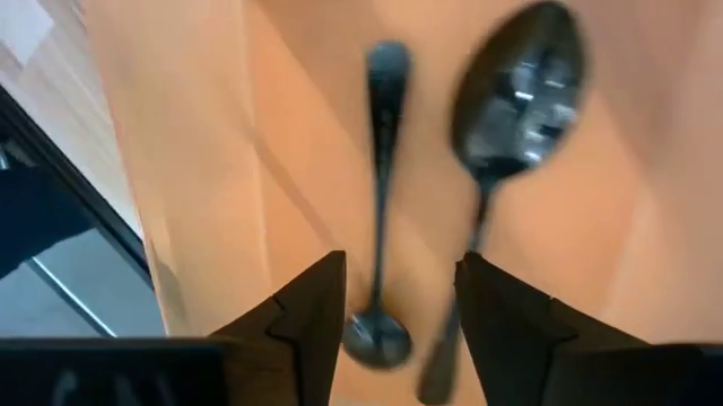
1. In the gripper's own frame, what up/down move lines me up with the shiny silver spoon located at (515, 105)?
4.4 cm up
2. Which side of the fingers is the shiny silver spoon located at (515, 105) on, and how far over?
4.0 cm to the right
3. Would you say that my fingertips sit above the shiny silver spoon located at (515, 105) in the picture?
no
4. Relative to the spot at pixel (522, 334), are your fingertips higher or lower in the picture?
higher
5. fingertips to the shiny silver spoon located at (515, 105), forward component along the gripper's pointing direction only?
3.3 cm
